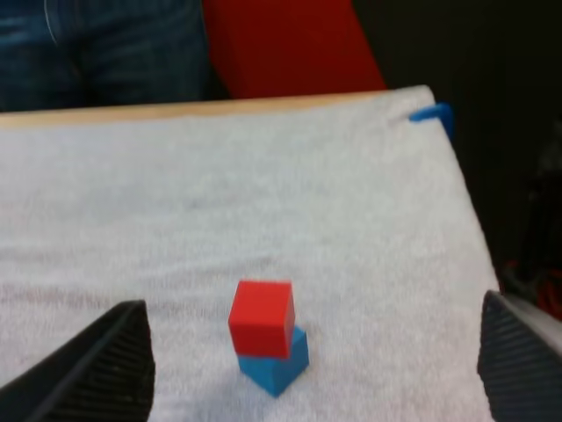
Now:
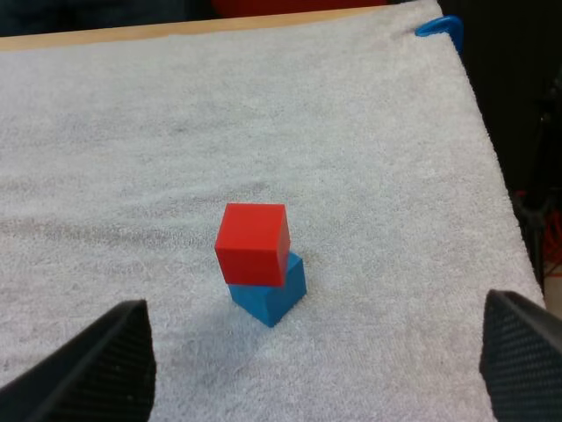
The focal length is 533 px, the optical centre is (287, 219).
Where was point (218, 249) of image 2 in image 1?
[230, 323]
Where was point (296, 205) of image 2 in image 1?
[300, 280]
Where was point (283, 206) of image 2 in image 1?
[290, 283]
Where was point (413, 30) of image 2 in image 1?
[407, 116]
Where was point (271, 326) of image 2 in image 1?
[276, 397]
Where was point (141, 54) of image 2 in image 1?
[159, 133]
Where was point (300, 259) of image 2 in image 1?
[304, 333]
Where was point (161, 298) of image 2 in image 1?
[173, 367]
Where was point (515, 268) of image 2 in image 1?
hidden
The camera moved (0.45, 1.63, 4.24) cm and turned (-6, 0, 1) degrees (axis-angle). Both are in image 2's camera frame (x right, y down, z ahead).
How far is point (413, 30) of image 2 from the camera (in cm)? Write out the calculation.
In image 1: (407, 116)
Lens distortion: small
Without the rotation = (407, 116) rotated by (6, 0, -1) degrees = (408, 55)
Disparity in y = 55 - 30 = 25 px
Pixels from centre = 55 - 219 = -164 px
Depth = (focal length * move down - pixels from centre * move ahead) / disparity = (533 * 1.63 - (-164) * 4.24) / 25 = (868.79 - (-695.36)) / 25 = 1564.15 / 25 = 62.6 cm
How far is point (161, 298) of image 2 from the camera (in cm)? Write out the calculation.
In image 1: (173, 367)
Lens distortion: small
Without the rotation = (173, 367) rotated by (6, 0, -1) degrees = (178, 310)
Disparity in x = 178 - 161 = 17 px
Pixels from centre = 178 - 287 = -109 px
Depth = (focal length * move right - pixels from centre * move ahead) / disparity = (533 * 0.45 - (-109) * 4.24) / 17 = (239.85 - (-462.16)) / 17 = 702.01 / 17 = 41.3 cm
